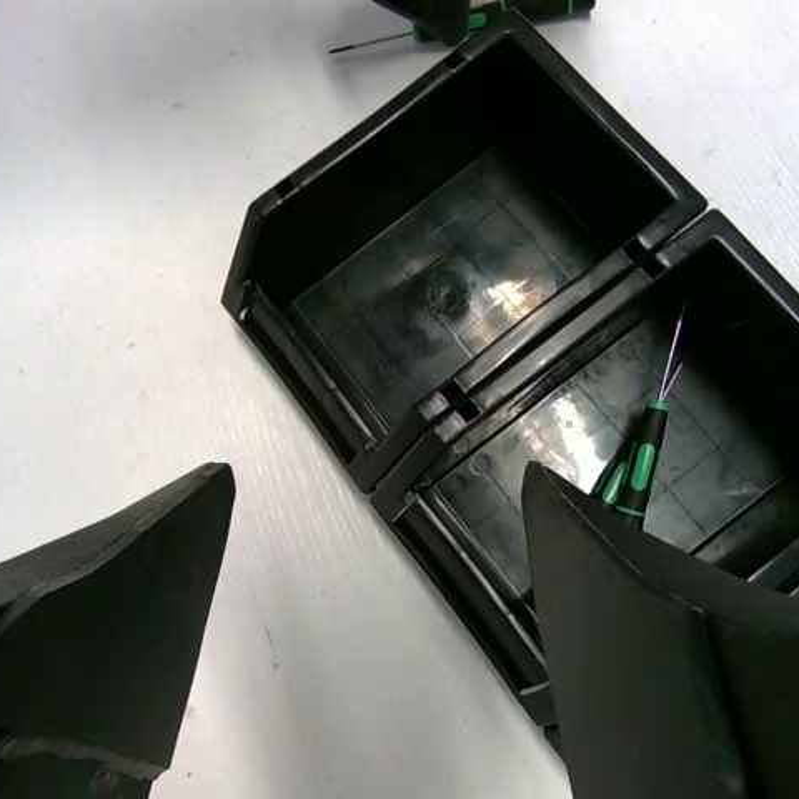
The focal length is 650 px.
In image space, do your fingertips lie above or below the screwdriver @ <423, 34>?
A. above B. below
B
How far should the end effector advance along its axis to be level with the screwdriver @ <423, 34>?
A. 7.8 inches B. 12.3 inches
B
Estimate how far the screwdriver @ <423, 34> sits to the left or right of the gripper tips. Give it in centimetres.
1.5 centimetres to the right
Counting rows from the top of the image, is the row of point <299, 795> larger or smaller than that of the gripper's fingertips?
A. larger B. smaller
A
